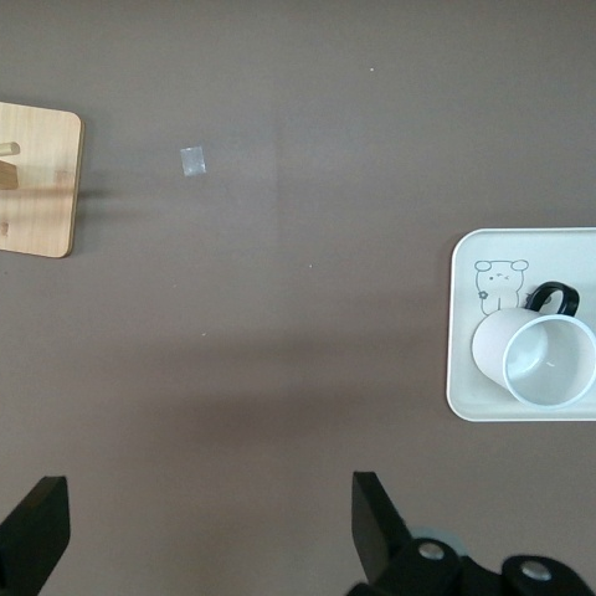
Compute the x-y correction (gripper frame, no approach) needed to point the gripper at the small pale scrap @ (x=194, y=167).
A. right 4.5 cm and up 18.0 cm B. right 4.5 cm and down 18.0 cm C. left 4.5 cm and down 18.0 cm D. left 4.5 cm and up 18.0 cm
D. left 4.5 cm and up 18.0 cm
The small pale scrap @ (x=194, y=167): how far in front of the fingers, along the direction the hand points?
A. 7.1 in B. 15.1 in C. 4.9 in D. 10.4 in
B. 15.1 in
